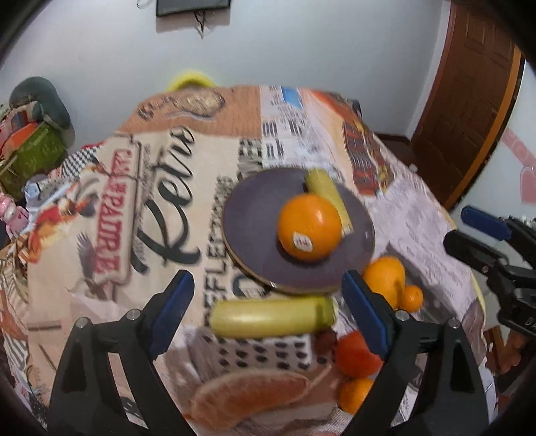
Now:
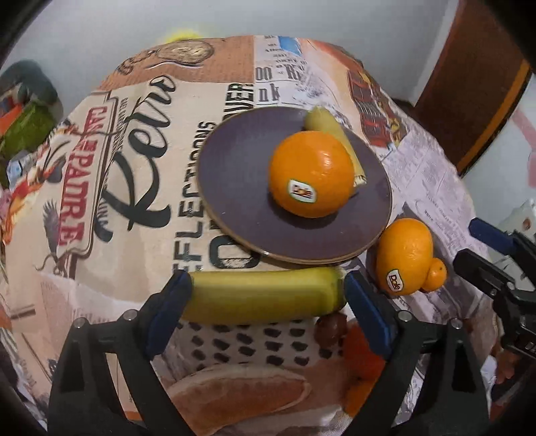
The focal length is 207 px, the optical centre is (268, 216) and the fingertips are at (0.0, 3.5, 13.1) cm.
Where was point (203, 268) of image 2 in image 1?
[228, 298]
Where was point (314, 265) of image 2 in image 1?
[311, 294]
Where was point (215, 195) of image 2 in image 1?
[235, 242]
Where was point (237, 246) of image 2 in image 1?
[253, 281]
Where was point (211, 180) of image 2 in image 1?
[232, 230]
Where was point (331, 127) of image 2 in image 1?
[325, 187]
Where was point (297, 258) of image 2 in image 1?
[299, 289]
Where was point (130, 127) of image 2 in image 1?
[158, 176]
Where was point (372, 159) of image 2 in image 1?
[359, 209]
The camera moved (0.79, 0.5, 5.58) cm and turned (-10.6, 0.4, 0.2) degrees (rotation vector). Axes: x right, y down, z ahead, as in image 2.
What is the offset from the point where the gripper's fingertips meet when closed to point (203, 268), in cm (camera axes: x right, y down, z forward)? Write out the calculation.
In image 1: (228, 298)
Lens distortion: small
Without the rotation = (228, 298) rotated by (10.6, -0.4, -0.2) degrees = (229, 256)
Parallax in x = 229 - 203 = 26 px
Pixels from centre = 229 - 268 = -39 px
Depth = (focal length * move right - pixels from centre * move ahead) / parallax = (207 * 0.79 - (-39) * 5.58) / 26 = (163.53 - (-217.62)) / 26 = 381.15 / 26 = 14.7 cm
Right of the camera ~ -4.9 cm
Down from the camera ~ 3.9 cm
From the fingertips = (right, down, depth) - fingertips = (-4.9, 3.9, 14.7) - (0.0, 3.5, 13.1) = (-4.9, 0.4, 1.6) cm
Would the fingertips close on that exact spot? no
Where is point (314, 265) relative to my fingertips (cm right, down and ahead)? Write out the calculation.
In image 1: (311, 294)
Lens distortion: too large to triangulate
Depth by eye ~ 14.5 cm
Right of the camera ~ 3.3 cm
Down from the camera ~ 3.6 cm
From the fingertips = (right, down, depth) - fingertips = (3.3, 3.6, 14.5) - (0.0, 3.5, 13.1) = (3.3, 0.1, 1.4) cm
Would the fingertips close on that exact spot? maybe
